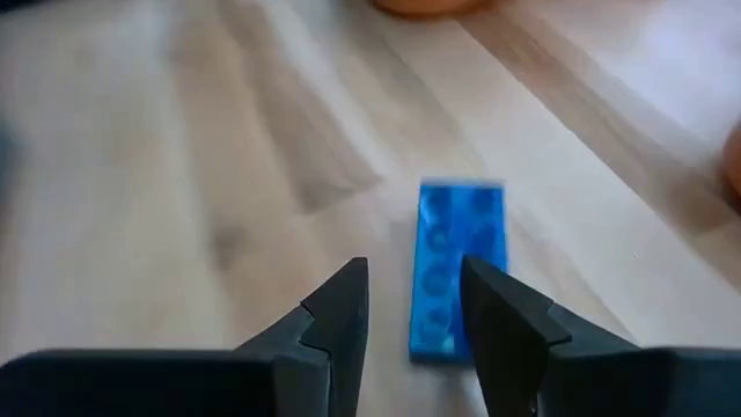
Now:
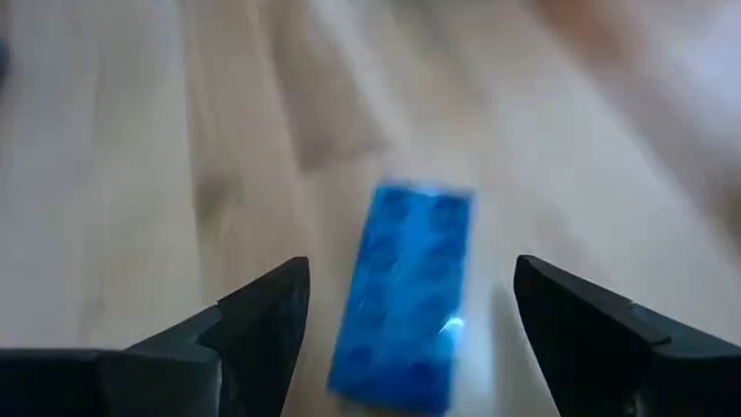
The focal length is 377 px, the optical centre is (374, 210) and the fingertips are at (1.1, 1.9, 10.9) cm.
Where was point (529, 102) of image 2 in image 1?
[492, 124]
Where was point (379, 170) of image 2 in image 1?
[374, 202]
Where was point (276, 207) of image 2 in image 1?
[283, 251]
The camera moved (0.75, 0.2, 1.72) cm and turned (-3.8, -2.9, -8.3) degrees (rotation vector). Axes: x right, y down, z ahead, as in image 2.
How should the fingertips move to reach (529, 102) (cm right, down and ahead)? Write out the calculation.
Match in image 1: (492, 124)
Lens distortion: small
Without the rotation = (492, 124) rotated by (3.8, 2.9, 8.3) degrees = (529, 116)
Parallax in y = 116 - 102 = 14 px
Pixels from centre = 116 - 210 = -94 px
Depth = (focal length * move down - pixels from centre * move ahead) / parallax = (377 * 0.2 - (-94) * 1.72) / 14 = (75.4 - (-161.68)) / 14 = 237.08 / 14 = 16.9 cm
Right of the camera = (x - centre x) * depth / focal length = (529 - 374) * 16.9 / 377 = 6.9 cm
Down from the camera = (y - centre y) * depth / focal length = (102 - 210) * 16.9 / 377 = -4.8 cm
From the fingertips = (right, down, depth) - fingertips = (6.9, -4.8, 16.9) - (1.1, 1.9, 10.9) = (5.8, -6.7, 6.0) cm
Between the fingers? no
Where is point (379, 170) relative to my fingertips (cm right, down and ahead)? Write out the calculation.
Match in image 1: (374, 202)
Lens distortion: small
Without the rotation = (374, 202) rotated by (3.8, 2.9, 8.3) degrees = (396, 178)
Parallax in x = 396 - 379 = 17 px
Pixels from centre = 396 - 374 = 22 px
Depth = (focal length * move right - pixels from centre * move ahead) / parallax = (377 * 0.75 - 22 * 1.72) / 17 = (282.75 - 37.84) / 17 = 244.91 / 17 = 14.4 cm
Right of the camera = (x - centre x) * depth / focal length = (379 - 374) * 14.4 / 377 = 0.2 cm
Down from the camera = (y - centre y) * depth / focal length = (170 - 210) * 14.4 / 377 = -1.5 cm
From the fingertips = (right, down, depth) - fingertips = (0.2, -1.5, 14.4) - (1.1, 1.9, 10.9) = (-0.9, -3.4, 3.5) cm
Between the fingers? no
